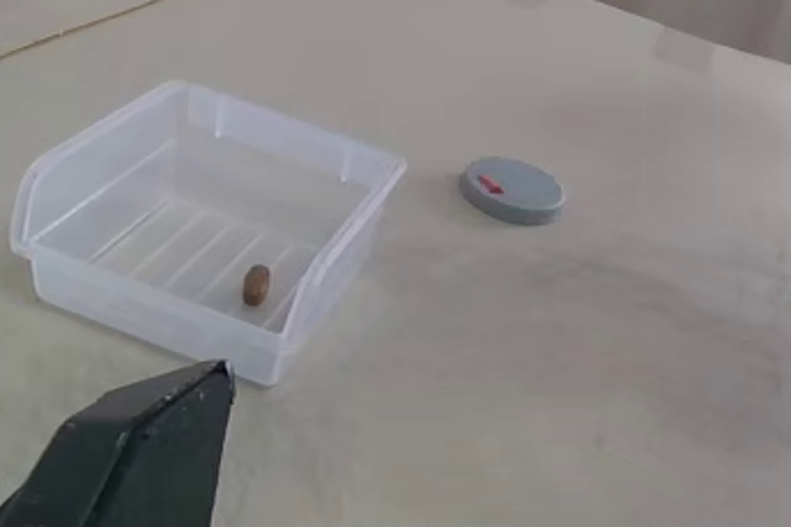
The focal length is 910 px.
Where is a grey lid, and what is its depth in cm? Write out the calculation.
Position in the image: (513, 192)
Edge pixels: (462, 174), (560, 207)
Size in pixels = √((560 − 462)² + (207 − 174)²) = 103 px
Real size ≈ 4.8 cm
Depth = focal length × real size / size in pixels = 910 × 4.8 / 103 = 42.4 cm
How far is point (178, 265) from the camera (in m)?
0.323
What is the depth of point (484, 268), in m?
0.376
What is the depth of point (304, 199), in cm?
37.3
